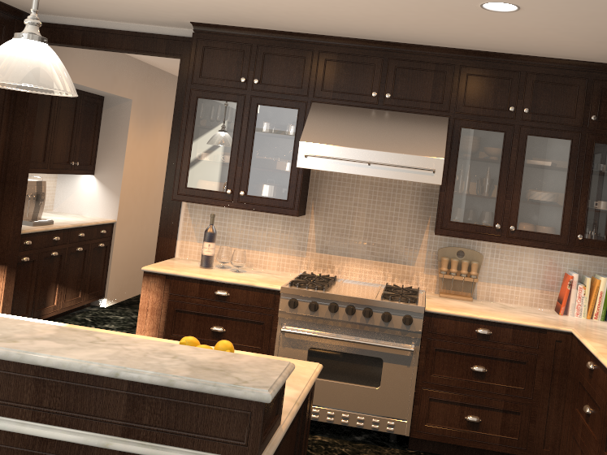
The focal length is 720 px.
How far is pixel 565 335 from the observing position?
172 inches

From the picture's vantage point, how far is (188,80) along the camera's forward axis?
16.4 ft

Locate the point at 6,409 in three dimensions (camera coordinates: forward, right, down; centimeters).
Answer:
(202, -79, 48)

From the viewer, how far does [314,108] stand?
4.81m

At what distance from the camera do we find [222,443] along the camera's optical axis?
192 cm

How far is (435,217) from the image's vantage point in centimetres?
505

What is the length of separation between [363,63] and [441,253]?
55.9 inches

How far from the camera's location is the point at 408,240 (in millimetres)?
5093

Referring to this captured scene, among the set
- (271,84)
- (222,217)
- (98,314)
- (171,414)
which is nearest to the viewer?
(171,414)

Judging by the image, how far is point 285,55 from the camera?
4.87 metres

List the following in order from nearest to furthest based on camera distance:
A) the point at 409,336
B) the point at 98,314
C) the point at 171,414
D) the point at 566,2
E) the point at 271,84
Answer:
the point at 171,414 < the point at 566,2 < the point at 409,336 < the point at 271,84 < the point at 98,314

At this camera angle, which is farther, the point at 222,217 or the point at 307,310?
the point at 222,217

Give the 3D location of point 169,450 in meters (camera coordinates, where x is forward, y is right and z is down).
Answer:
(1.93, -0.34, 0.57)

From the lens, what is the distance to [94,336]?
7.27 ft

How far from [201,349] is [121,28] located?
382cm

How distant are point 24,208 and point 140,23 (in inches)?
79.3

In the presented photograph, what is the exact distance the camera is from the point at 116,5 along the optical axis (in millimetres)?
4705

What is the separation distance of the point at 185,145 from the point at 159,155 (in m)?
3.54

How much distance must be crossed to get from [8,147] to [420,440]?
12.0 ft

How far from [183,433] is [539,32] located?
9.87 feet

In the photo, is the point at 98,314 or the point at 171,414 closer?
the point at 171,414

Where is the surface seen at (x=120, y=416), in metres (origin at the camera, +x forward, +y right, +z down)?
(1.98, -0.48, 0.49)
